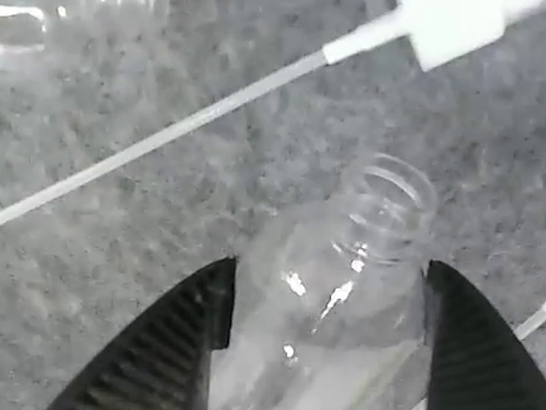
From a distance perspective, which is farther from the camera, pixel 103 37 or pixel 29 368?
pixel 29 368

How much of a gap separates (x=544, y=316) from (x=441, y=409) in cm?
8.4

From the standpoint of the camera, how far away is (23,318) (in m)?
0.183

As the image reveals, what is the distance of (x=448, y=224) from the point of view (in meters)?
0.147

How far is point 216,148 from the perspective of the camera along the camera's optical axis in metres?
0.146

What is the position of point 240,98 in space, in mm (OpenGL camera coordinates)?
(-8, 26, -139)

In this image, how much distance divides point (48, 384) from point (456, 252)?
13.7 cm

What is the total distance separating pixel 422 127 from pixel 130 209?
8.1 centimetres

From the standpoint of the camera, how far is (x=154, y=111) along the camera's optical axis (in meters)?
0.144

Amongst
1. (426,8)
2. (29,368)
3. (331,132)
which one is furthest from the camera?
(29,368)

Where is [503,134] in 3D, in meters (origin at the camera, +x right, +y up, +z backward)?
(0.055, 0.017, -0.133)

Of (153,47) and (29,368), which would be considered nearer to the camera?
(153,47)

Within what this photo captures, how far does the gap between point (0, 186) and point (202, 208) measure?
55mm

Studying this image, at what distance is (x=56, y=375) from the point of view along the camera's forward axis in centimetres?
19.2

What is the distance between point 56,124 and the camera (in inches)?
5.91

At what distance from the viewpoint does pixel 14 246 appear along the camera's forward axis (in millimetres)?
170

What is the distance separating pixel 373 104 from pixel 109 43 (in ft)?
0.211

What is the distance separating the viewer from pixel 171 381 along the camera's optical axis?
0.314ft

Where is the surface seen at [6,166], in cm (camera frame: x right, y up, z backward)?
(-7.0, 1.0, -15.8)

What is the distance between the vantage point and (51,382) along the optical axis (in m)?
0.194

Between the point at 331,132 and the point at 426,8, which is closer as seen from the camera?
the point at 426,8

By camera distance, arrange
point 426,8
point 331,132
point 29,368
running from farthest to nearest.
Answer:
1. point 29,368
2. point 331,132
3. point 426,8

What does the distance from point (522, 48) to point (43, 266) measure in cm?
14.2
